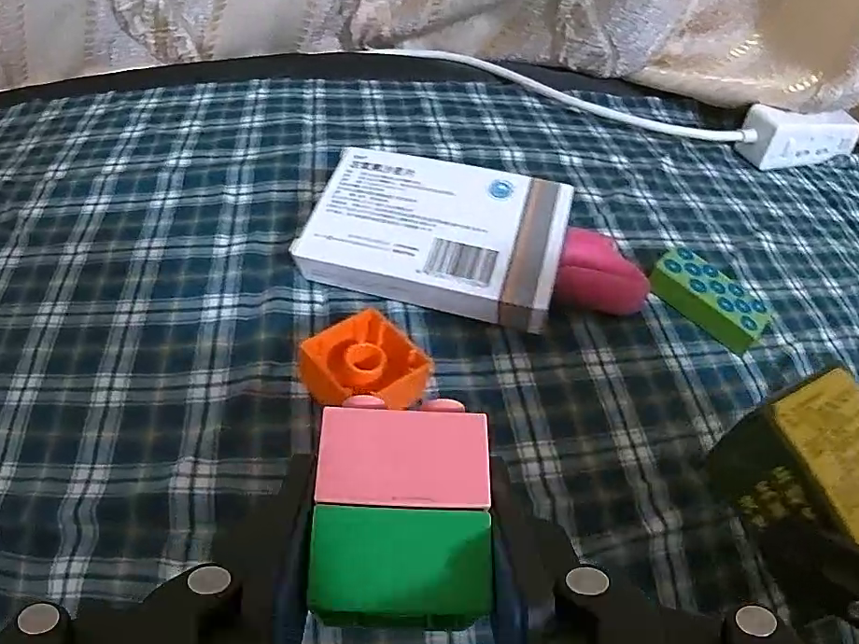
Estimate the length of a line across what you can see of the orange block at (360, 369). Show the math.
Real size ≈ 3.5 cm
Opposite edges: (327, 404), (399, 330)
Size in the image = √((399 − 327)² + (404 − 330)²) = 103 px
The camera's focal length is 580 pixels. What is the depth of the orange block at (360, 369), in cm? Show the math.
Distance = focal length × real size ÷ size in the image = 580 × 3.5 ÷ 103 = 19.7 cm
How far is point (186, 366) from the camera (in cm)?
20.4
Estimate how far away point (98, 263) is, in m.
0.237
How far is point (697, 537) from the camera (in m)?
0.170
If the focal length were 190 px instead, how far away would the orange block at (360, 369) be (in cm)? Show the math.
Distance = focal length × real size ÷ size in the image = 190 × 3.5 ÷ 103 = 6.5 cm
